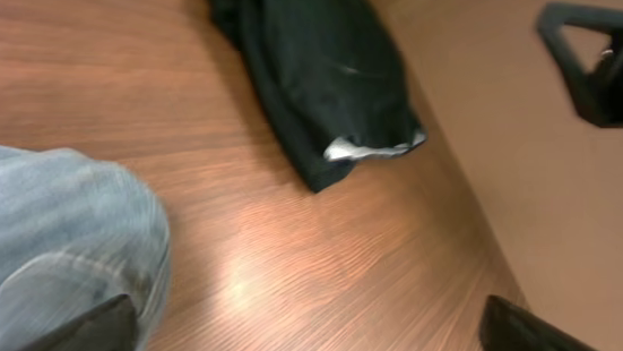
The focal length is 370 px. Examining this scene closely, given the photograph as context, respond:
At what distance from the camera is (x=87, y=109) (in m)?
0.221

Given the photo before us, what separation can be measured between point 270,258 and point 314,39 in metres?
0.204

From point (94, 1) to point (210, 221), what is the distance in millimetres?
172

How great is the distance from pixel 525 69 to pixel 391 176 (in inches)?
14.36

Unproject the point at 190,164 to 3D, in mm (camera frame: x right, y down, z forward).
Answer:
(-85, -8, 259)

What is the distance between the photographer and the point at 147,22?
0.282 meters

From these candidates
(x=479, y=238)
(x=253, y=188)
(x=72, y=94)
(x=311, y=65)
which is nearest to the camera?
(x=72, y=94)

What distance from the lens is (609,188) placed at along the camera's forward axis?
592 mm

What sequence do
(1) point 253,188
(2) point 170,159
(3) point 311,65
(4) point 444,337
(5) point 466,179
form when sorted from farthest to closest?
(5) point 466,179
(4) point 444,337
(3) point 311,65
(1) point 253,188
(2) point 170,159

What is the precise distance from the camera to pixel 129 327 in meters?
0.091

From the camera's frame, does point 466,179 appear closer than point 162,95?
No

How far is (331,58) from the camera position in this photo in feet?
1.181

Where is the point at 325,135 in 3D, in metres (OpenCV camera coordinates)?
(0.011, -0.034, 0.312)

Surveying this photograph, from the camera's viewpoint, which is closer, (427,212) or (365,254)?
(365,254)

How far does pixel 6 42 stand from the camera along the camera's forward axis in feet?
0.664

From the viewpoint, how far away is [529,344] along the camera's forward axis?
0.241 ft

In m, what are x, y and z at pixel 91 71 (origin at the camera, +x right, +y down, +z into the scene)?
(-0.139, -0.065, 0.232)

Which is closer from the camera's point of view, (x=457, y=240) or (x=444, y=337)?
(x=444, y=337)

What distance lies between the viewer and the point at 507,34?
2.118ft

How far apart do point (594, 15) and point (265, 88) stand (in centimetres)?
22.8

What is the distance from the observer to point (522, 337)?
7.5cm

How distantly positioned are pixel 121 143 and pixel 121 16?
104mm

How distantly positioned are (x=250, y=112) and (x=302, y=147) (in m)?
0.056
